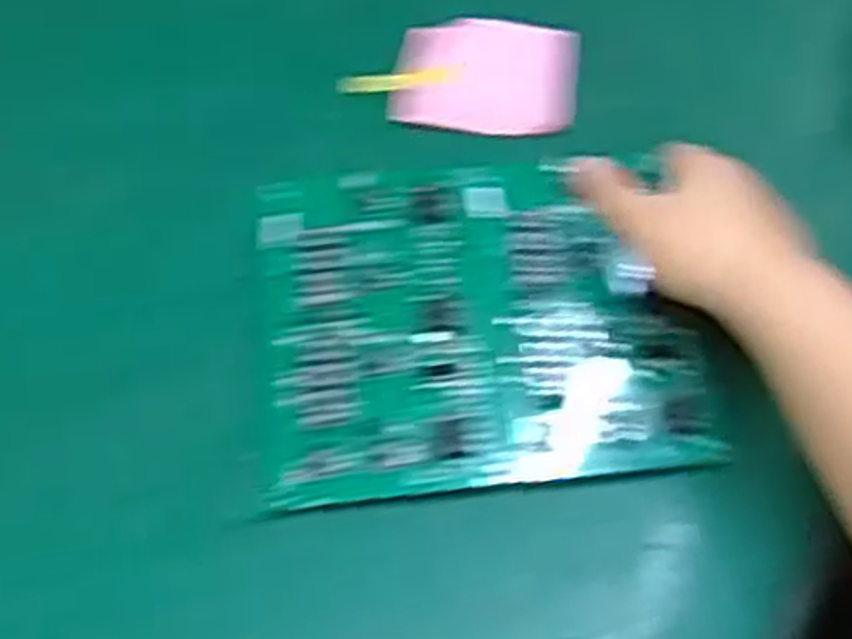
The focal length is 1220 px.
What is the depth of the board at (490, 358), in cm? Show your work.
Edges: (262, 346), (703, 346)
Physical span ≈ 20.7 cm
Apparent span = 703 - 262 = 441 px
Depth = focal length × physical span / apparent span = 1220 × 20.7 / 441 = 57.3 cm
